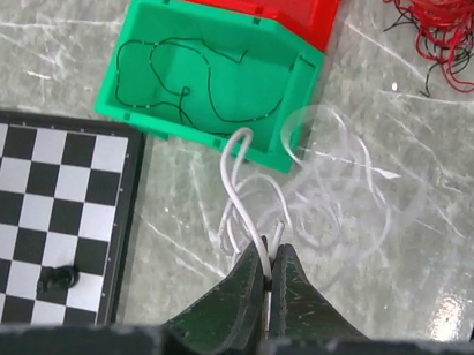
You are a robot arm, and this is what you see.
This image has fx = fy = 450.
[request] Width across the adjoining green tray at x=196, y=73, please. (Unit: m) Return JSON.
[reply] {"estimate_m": 0.117}
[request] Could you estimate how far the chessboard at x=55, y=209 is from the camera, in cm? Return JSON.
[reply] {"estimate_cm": 46.7}
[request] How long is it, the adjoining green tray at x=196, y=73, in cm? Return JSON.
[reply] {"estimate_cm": 18.2}
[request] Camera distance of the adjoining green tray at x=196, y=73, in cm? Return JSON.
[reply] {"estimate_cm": 47.5}
